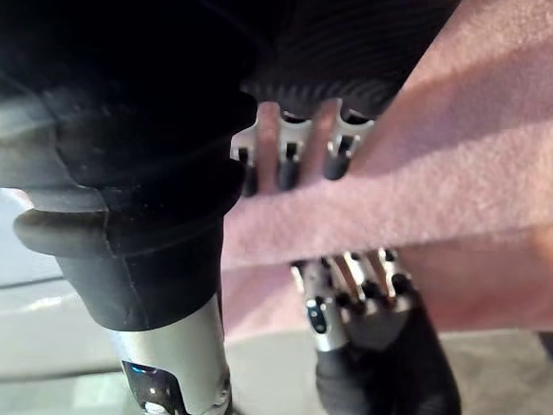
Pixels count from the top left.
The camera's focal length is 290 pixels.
Question: At which pixel can you see the towel, and how far away, in inches?
Answer: (467,168), 7 inches

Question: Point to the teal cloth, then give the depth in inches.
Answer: I can't see the teal cloth here.

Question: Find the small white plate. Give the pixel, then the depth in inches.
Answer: I don't see the small white plate anywhere in the frame.

